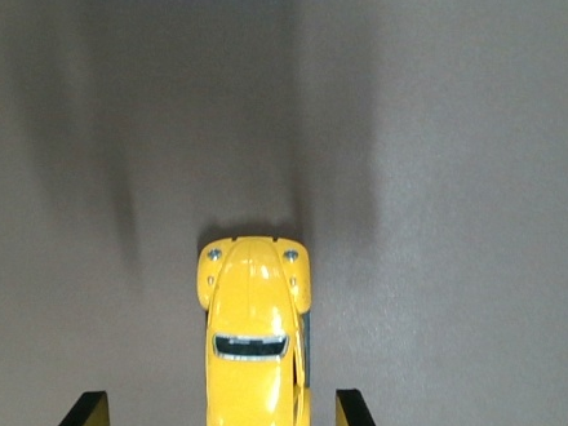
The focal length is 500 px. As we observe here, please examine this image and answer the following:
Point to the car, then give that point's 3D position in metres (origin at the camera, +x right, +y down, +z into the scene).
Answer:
(256, 351), at (-0.010, 0.051, 0.181)

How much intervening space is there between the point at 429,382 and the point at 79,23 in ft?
0.695

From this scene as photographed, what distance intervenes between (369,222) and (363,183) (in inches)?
0.65

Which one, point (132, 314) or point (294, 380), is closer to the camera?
point (294, 380)

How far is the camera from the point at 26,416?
0.240 meters

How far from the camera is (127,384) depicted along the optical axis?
0.763 ft

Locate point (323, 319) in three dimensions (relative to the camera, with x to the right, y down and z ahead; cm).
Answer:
(1.7, 4.7, 21.9)

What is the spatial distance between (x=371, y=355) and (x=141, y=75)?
15.4 cm

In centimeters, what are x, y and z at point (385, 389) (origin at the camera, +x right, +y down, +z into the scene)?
(4.5, 7.9, 22.5)

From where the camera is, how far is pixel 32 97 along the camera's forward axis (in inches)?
8.03

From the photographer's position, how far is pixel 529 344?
0.709ft

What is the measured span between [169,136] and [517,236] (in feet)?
0.483

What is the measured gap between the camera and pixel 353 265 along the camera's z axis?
0.213 meters

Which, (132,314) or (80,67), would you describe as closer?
(80,67)

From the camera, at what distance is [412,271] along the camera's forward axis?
212 mm

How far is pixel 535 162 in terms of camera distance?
0.654ft

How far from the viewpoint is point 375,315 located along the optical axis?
21.8cm
